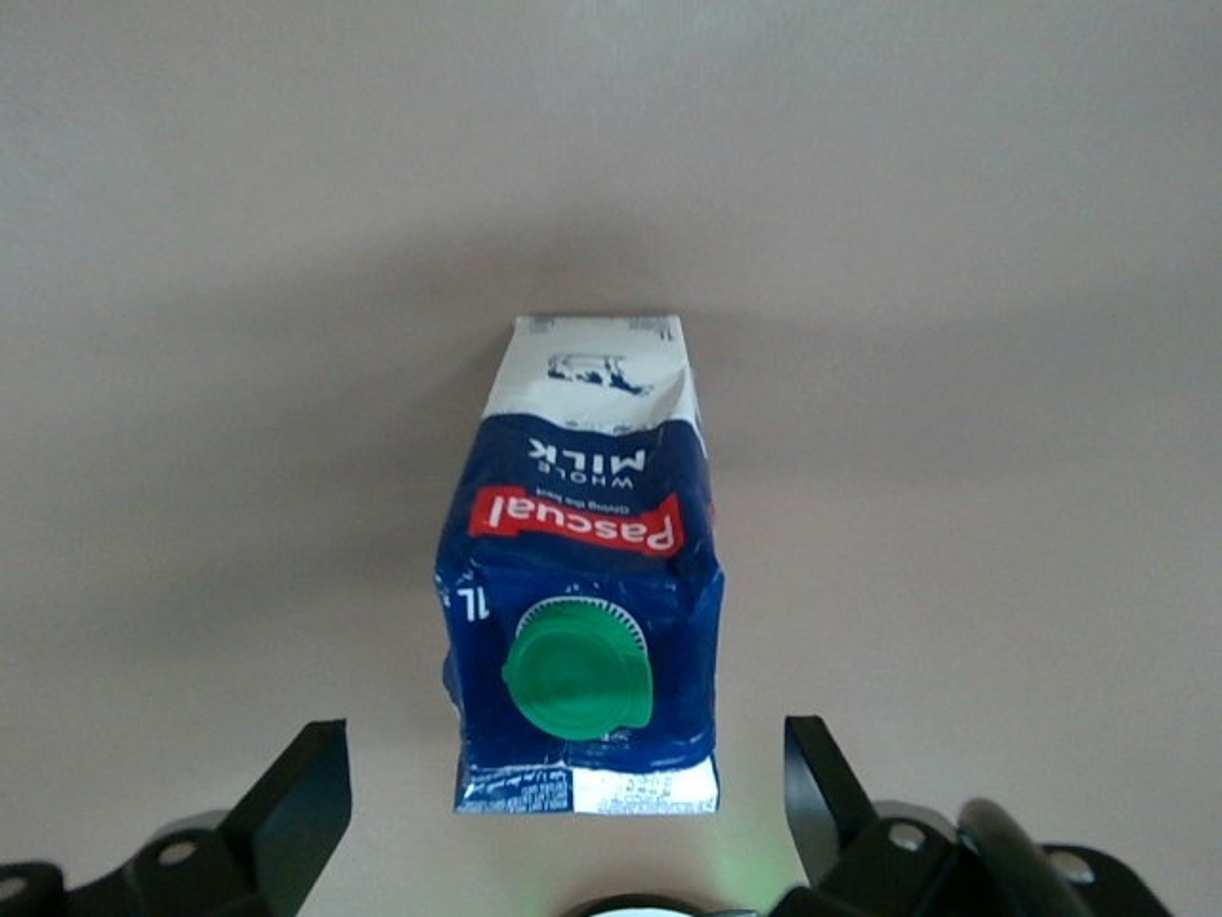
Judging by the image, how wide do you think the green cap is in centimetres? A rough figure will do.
Around 3 cm.
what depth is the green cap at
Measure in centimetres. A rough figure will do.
Around 17 cm.
